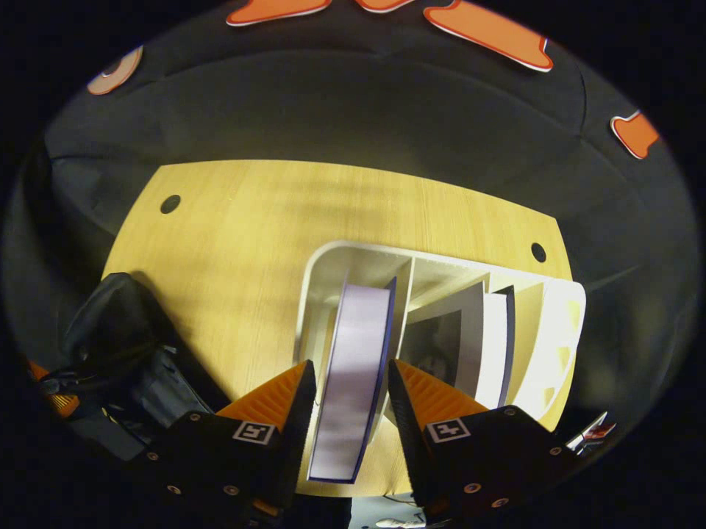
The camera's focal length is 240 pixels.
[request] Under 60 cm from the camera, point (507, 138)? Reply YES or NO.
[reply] YES.
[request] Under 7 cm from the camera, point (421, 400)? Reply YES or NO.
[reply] NO.
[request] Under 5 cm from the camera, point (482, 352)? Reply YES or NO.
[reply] NO.
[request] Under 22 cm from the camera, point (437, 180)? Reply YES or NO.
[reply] NO.
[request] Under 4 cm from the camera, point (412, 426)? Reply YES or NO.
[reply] NO.
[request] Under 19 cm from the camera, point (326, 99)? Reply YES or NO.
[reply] NO.
